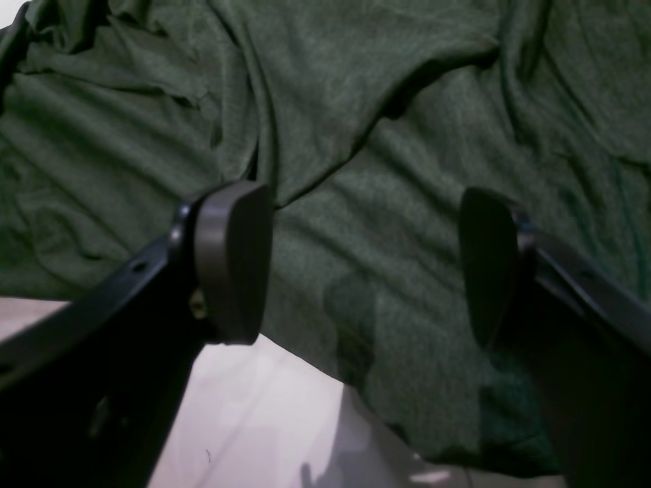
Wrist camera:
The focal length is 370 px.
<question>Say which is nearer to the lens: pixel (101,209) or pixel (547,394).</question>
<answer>pixel (547,394)</answer>
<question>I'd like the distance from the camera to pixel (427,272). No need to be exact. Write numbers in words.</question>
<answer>sixteen centimetres</answer>
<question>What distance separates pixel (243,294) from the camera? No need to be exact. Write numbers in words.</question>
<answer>nine centimetres</answer>
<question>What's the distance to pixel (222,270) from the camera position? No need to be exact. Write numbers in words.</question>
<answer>eight centimetres</answer>
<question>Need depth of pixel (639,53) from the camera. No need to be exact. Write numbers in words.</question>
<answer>fourteen centimetres</answer>
